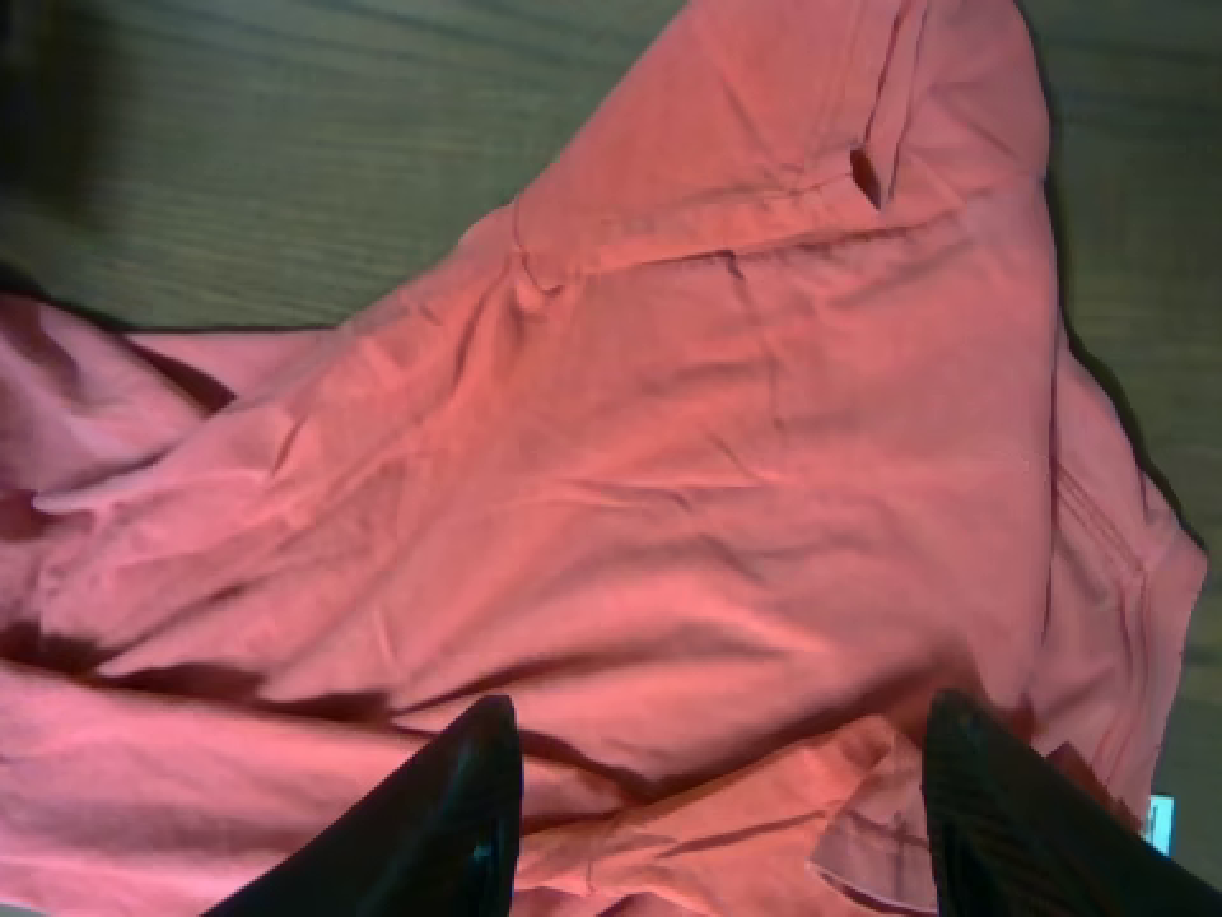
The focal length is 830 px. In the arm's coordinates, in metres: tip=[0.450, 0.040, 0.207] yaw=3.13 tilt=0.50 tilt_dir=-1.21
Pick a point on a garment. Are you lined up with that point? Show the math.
Garment: pixel (691, 485)
Spot straight below the gripper: (831, 569)
Error right in the image ≈ -0.052 m
Error up in the image ≈ 0.030 m
Image right, in the arm's axes = (cos(yaw), sin(yaw)) = (cos(3.13), sin(3.13)) = (-1.000, 0.012)
Image up, in the arm's axes = (-sin(yaw), cos(yaw)) = (-0.012, -1.000)
Move = error right × image right + error up × image up = -0.052 × (-1.000, 0.012) + 0.030 × (-0.012, -1.000) = (0.052, -0.031) m
Goal = tip + move = (0.450, 0.040) + (0.052, -0.031) = (0.502, 0.009) m
Distance to move = √(0.052² + (-0.031)²) = 0.061 m
Lined up (within 0.02 m)? 0.061 ≥ 0.02, so no
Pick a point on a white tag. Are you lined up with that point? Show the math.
White tag: pixel (1162, 811)
Spot straight below the gripper: (831, 569)
Error right in the image ≈ 0.113 m
Error up in the image ≈ -0.081 m
Image right, in the arm's axes = (cos(yaw), sin(yaw)) = (cos(3.13), sin(3.13)) = (-1.000, 0.012)
Image up, in the arm's axes = (-sin(yaw), cos(yaw)) = (-0.012, -1.000)
Move = error right × image right + error up × image up = 0.113 × (-1.000, 0.012) + (-0.081) × (-0.012, -1.000) = (-0.112, 0.082) m
Goal = tip + move = (0.450, 0.040) + (-0.112, 0.082) = (0.338, 0.122) m
Distance to move = √((-0.112)² + 0.082²) = 0.139 m
Lined up (within 0.02 m)? 0.139 ≥ 0.02, so no
